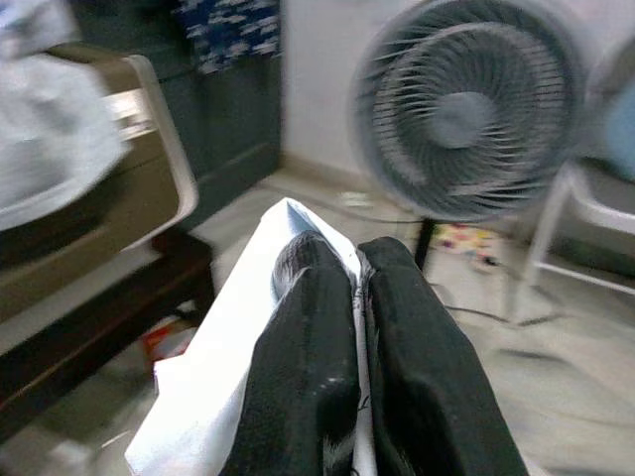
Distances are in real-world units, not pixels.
line length the spot at pixel <480, 63> to the spot at pixel <318, 256>: 43.1 centimetres
line length the spot at pixel <530, 81> to the spot at pixel <435, 338>: 44.9 centimetres
line length the spot at pixel <353, 432> to the spot at pixel <128, 384>: 95.8 centimetres
depth of the spot at pixel <173, 197>: 52.6 centimetres
